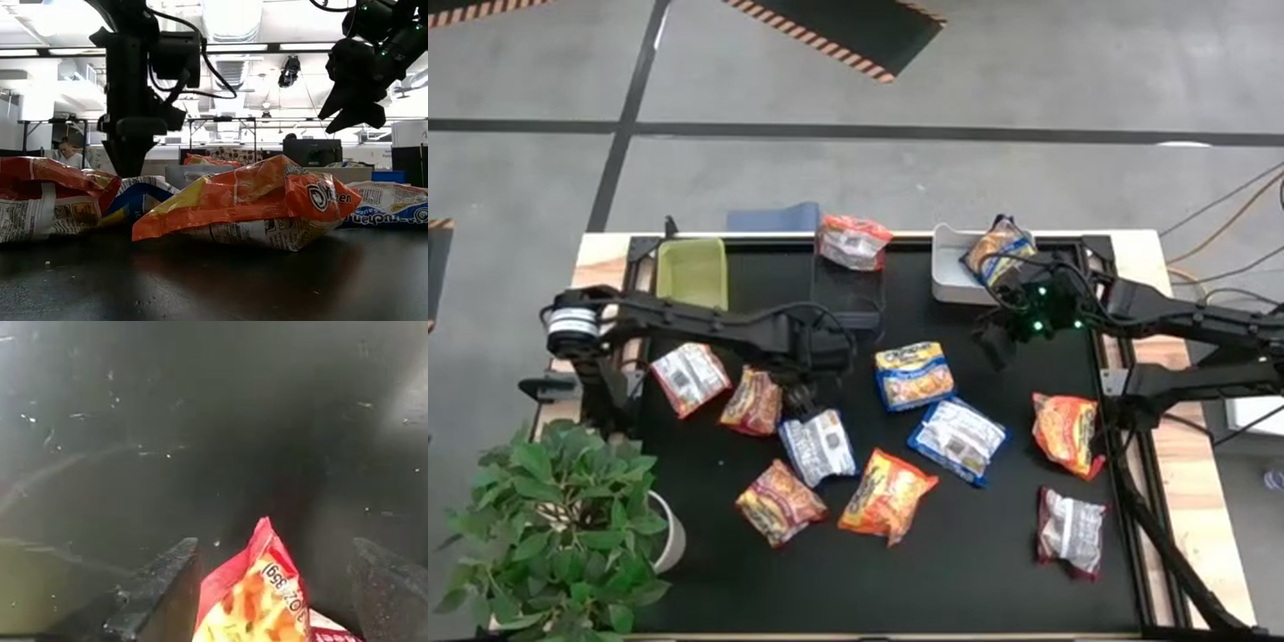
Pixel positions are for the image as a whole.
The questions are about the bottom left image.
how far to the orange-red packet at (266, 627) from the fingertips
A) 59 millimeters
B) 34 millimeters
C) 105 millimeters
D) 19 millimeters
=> D)
